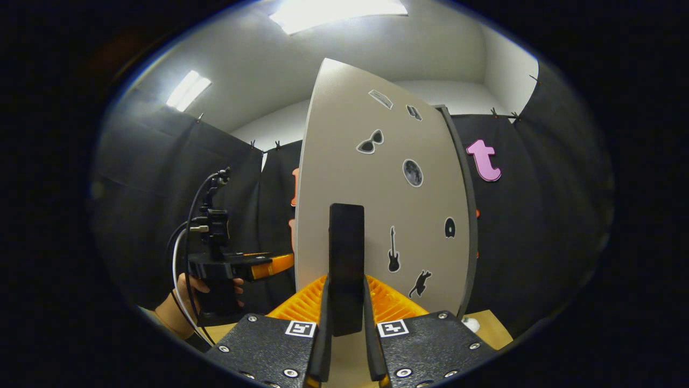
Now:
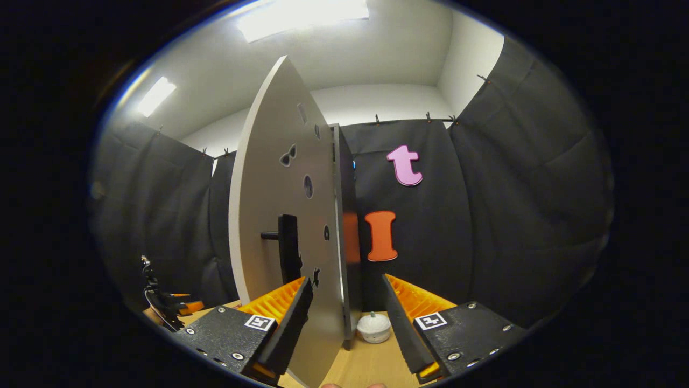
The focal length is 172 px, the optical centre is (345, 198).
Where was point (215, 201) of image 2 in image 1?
[268, 195]
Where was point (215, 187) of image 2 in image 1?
[266, 182]
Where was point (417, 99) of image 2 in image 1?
[470, 96]
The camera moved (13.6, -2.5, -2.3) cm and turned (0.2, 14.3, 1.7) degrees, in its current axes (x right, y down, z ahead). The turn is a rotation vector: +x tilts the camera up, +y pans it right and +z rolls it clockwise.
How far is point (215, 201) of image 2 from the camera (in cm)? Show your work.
In image 1: (268, 195)
Lens distortion: too large to triangulate
Depth by eye ≈ 99.3 cm
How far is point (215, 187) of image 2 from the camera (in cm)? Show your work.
In image 1: (266, 182)
Lens distortion: too large to triangulate
Depth by eye ≈ 102.3 cm
